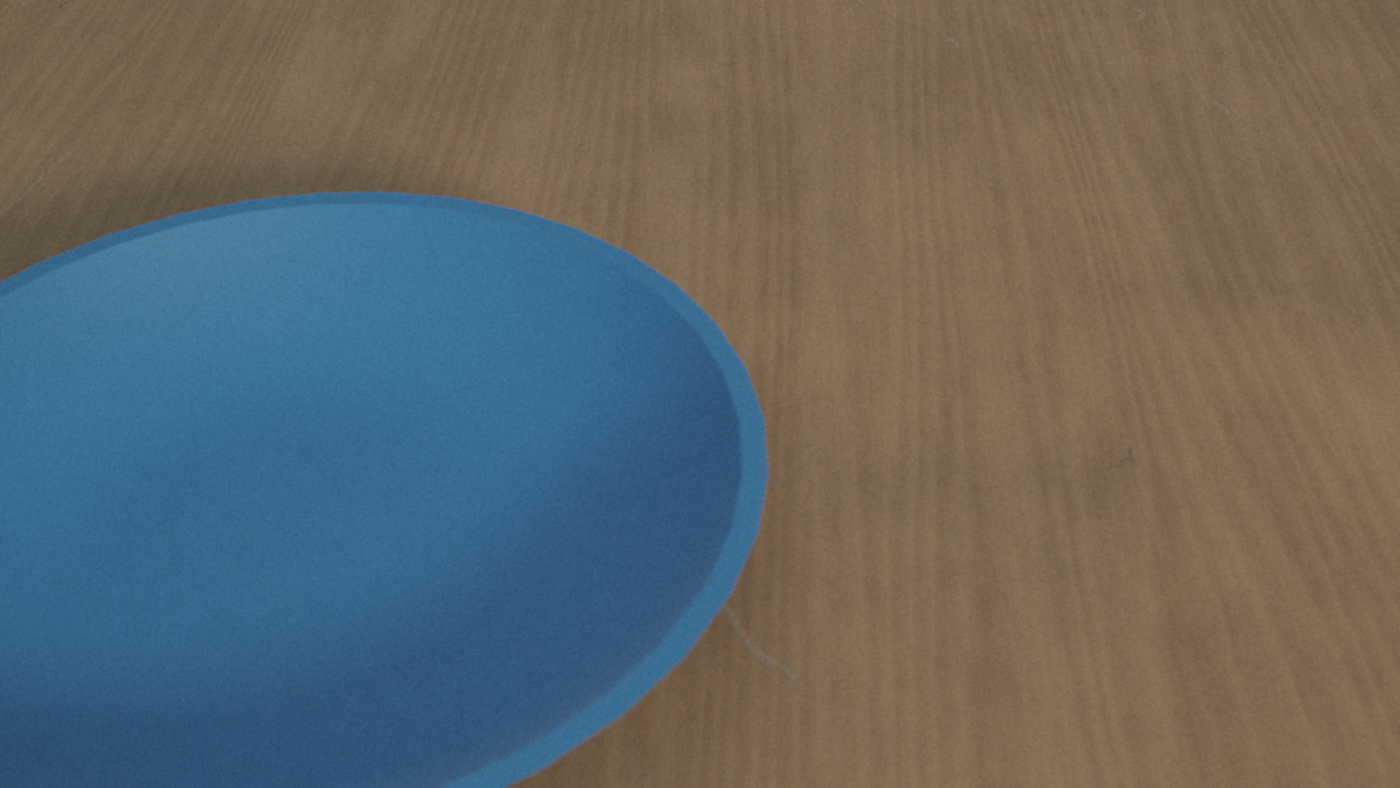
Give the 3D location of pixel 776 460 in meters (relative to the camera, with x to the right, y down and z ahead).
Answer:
(0.010, 0.009, 0.222)

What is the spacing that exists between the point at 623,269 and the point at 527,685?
61mm

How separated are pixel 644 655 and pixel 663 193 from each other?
117 millimetres

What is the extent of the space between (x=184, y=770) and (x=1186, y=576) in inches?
4.73

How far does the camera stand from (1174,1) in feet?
1.07

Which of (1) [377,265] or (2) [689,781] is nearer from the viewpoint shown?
(2) [689,781]

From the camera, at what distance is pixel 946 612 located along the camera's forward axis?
201 mm

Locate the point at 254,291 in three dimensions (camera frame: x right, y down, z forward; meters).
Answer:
(-0.062, -0.014, 0.230)

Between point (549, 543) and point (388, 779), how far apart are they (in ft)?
0.13

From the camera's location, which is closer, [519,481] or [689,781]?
[689,781]

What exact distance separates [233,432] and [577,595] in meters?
0.06

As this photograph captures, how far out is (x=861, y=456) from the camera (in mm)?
223

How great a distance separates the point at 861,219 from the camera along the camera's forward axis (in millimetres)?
267

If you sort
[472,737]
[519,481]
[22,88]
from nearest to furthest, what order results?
[472,737]
[519,481]
[22,88]

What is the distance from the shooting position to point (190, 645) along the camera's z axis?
191mm

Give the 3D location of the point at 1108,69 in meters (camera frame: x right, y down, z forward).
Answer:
(0.075, -0.060, 0.305)

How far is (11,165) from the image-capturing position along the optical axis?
280mm

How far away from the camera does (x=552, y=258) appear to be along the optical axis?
226mm

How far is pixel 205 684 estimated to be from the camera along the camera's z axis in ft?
0.61

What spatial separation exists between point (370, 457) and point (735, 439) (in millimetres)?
52

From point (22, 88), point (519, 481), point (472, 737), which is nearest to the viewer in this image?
point (472, 737)

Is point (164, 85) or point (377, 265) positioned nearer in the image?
point (377, 265)

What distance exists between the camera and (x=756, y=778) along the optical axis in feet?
0.60
